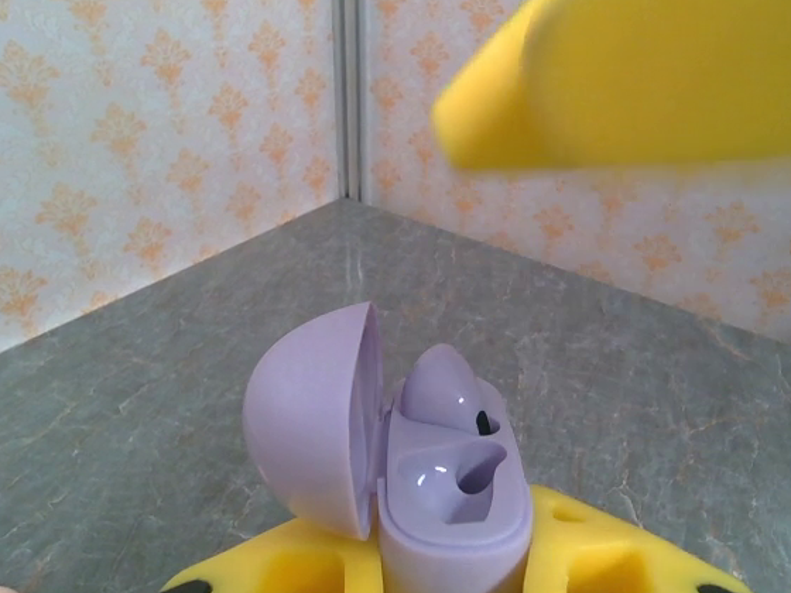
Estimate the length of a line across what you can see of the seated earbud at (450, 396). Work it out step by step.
Physical size ≈ 1.3 cm
Endpoints: (412, 370), (477, 415)
Size in the image = √((477 - 412)² + (415 - 370)²) = 79 px
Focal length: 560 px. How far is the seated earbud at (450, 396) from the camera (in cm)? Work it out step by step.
Distance from the camera = focal length · physical size / size in the image = 560 · 1.3 / 79 = 9.2 cm
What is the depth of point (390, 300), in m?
0.63
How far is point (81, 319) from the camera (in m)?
0.56
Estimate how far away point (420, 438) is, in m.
0.08
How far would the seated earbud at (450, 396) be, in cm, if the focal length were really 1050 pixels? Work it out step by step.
Distance from the camera = focal length · physical size / size in the image = 1050 · 1.3 / 79 = 17.3 cm
